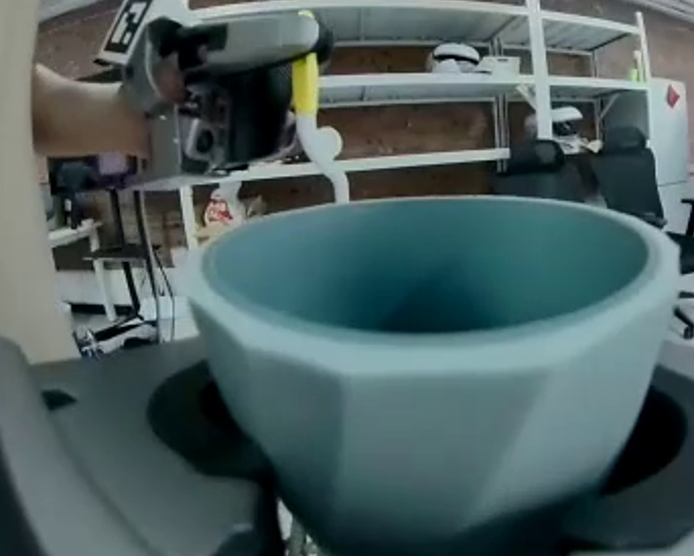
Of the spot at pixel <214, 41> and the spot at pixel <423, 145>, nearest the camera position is the spot at pixel <214, 41>.
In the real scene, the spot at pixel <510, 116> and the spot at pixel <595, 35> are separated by 94 centimeters, point to point.
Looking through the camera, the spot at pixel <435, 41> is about 167 centimeters away.
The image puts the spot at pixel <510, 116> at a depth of 184 centimeters.
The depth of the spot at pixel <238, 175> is 153 centimeters.
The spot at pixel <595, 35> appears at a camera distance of 122 centimeters.
